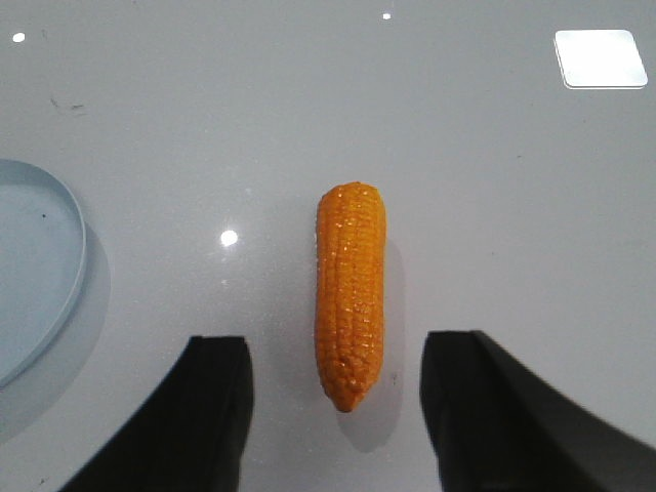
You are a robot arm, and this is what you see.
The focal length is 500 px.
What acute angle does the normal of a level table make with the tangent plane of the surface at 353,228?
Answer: 85°.
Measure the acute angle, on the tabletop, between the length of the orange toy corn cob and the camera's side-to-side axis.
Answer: 90°.
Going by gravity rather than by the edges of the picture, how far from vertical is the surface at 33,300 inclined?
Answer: 90°.
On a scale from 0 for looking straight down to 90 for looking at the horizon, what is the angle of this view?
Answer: 29°.
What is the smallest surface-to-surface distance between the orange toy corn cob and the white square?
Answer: 0.206 m.
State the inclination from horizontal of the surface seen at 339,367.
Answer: 25°.
